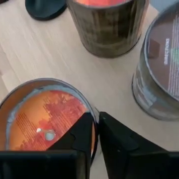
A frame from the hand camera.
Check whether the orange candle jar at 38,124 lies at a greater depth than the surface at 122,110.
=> No.
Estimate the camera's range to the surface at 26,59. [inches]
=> 8.6 inches.
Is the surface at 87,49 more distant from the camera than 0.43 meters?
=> No.
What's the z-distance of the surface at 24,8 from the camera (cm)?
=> 23.9 centimeters.
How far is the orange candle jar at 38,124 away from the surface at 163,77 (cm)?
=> 10.1 centimeters.
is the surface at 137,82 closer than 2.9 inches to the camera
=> No.
